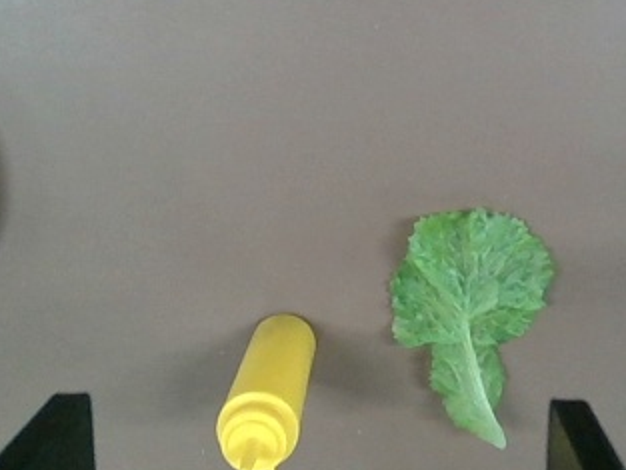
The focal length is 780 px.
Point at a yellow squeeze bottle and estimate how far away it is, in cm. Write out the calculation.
Position in the image: (261, 417)
Opposite edges: (218, 434), (298, 432)
Size in pixels = sqrt((298 - 218)^2 + (434 - 432)^2) = 80 px
Real size ≈ 4.5 cm
Depth = focal length * real size / size in pixels = 780 * 4.5 / 80 = 43.9 cm
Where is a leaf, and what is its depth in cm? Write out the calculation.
Position in the image: (475, 277)
Opposite edges: (439, 392), (490, 213)
Size in pixels = sqrt((490 - 439)^2 + (392 - 213)^2) = 186 px
Real size ≈ 13.7 cm
Depth = focal length * real size / size in pixels = 780 * 13.7 / 186 = 57.5 cm
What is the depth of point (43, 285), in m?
0.57
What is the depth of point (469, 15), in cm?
54.5
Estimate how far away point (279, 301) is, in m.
0.57
